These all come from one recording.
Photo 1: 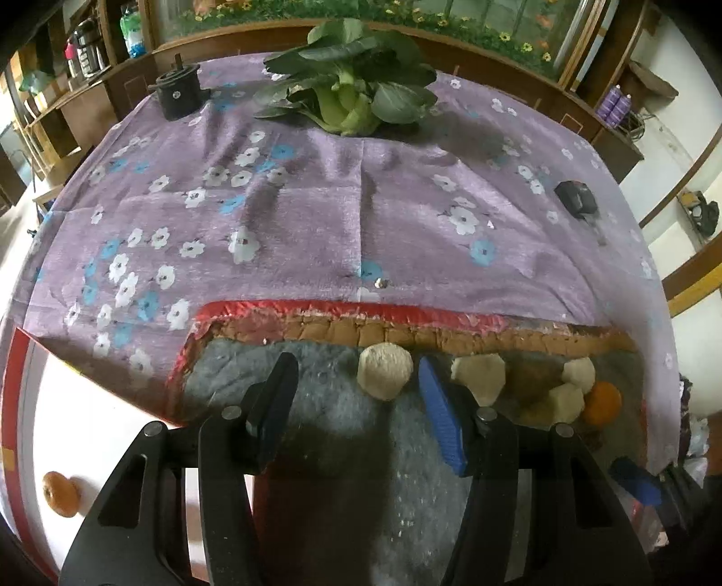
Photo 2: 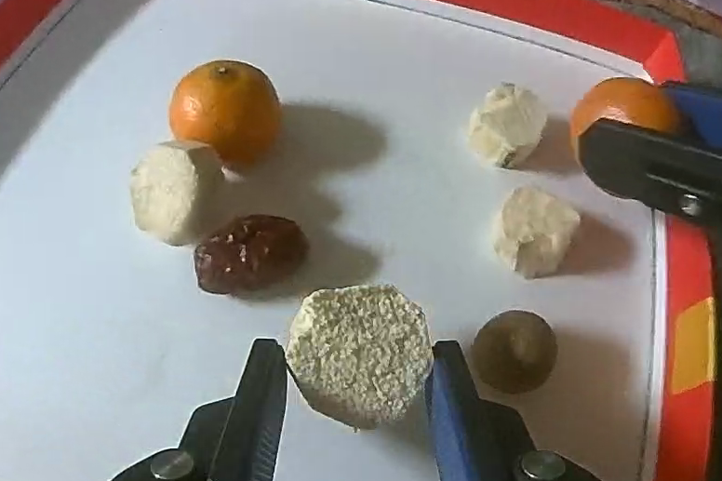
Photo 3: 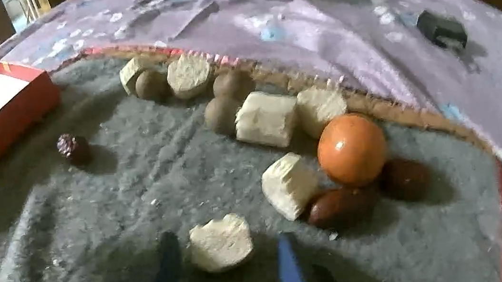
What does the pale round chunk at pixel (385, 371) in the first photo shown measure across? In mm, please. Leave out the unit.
29
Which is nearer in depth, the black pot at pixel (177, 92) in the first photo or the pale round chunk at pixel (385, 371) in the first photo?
pale round chunk
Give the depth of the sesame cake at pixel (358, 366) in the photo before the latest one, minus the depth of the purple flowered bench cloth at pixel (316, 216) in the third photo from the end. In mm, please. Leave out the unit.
-80
